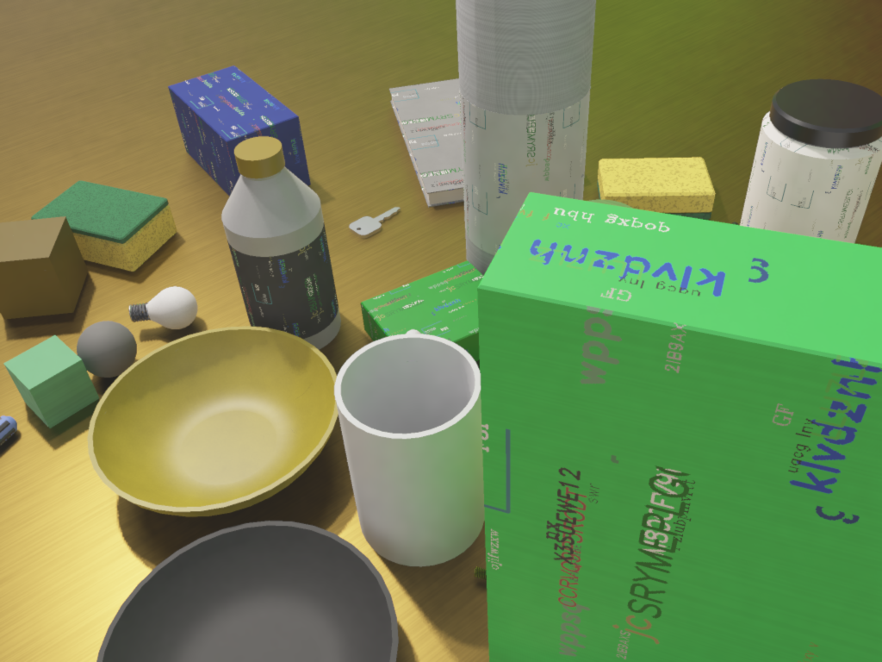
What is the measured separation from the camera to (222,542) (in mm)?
471

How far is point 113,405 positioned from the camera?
54.4cm

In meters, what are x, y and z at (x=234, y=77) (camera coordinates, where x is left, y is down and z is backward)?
(0.195, -0.240, -0.807)

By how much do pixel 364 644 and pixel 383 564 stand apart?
56 millimetres

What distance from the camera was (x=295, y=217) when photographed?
55.2 cm

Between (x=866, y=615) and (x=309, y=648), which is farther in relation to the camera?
(x=309, y=648)

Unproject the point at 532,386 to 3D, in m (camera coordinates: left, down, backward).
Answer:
(-0.029, 0.018, -0.269)

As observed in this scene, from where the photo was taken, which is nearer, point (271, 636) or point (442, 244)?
point (271, 636)

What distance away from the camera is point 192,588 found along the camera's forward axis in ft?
1.518

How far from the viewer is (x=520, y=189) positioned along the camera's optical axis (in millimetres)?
583

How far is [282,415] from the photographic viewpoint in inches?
22.36

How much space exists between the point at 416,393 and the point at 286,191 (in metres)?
0.162

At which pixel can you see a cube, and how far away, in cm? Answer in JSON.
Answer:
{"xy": [52, 381], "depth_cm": 56.1}

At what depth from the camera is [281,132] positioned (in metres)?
0.742

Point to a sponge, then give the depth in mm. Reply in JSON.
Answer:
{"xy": [658, 185], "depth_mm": 710}

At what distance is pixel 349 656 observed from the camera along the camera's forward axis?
1.432 feet

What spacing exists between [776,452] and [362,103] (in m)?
0.736

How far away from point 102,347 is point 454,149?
1.211ft

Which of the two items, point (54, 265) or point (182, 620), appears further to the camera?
point (54, 265)
